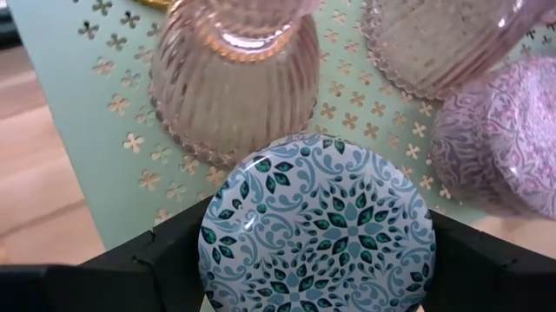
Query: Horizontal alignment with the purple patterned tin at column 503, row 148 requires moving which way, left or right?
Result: Right
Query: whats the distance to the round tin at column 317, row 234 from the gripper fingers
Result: 1.4 inches
